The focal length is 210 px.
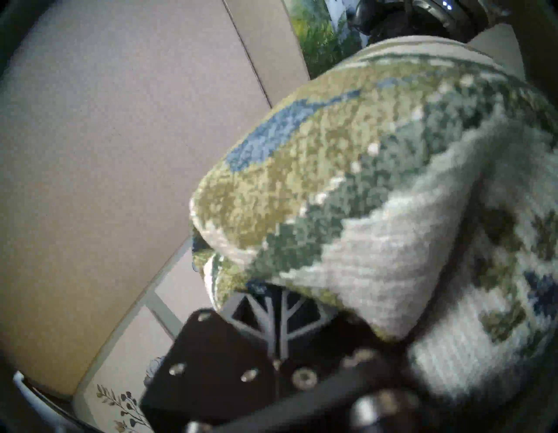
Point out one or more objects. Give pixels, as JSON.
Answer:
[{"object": "cushion", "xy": [347, 181]}]

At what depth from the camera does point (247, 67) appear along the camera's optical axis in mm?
1655

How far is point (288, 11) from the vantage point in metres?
1.18

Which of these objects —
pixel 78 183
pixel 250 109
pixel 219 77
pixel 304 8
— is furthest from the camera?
pixel 250 109

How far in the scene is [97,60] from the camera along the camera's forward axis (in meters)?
0.87

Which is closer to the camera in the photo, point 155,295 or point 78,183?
point 78,183

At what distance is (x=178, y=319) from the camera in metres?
1.11

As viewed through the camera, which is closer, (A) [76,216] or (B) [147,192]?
(A) [76,216]

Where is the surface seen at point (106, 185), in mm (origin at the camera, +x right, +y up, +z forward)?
(-999, 186, 1101)

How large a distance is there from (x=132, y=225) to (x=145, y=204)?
15.8 centimetres

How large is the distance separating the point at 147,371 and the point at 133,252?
725 mm

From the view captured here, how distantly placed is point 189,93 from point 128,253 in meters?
1.15

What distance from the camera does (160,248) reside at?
1426 millimetres

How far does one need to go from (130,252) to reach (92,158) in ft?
2.02

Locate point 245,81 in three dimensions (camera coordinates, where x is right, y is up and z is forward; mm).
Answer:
(-276, 1142, 1685)

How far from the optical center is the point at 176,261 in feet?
4.72

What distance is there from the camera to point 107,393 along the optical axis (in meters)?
0.90

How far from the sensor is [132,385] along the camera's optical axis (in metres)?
0.90
